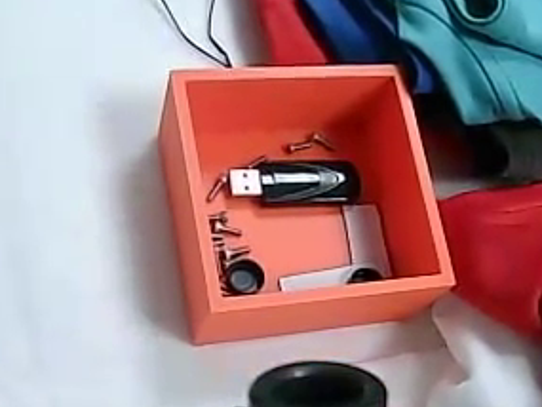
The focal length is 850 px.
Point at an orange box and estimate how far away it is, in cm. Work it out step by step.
Location: (231, 116)
Edges: (288, 66), (321, 327)
Size in pixels = √((321 - 288)² + (327 - 66)²) = 263 px
Physical size ≈ 10.7 cm
Depth = focal length × physical size / size in pixels = 850 × 10.7 / 263 = 34.6 cm
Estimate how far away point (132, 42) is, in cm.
38.9
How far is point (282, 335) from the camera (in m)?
0.368
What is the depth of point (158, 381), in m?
0.348
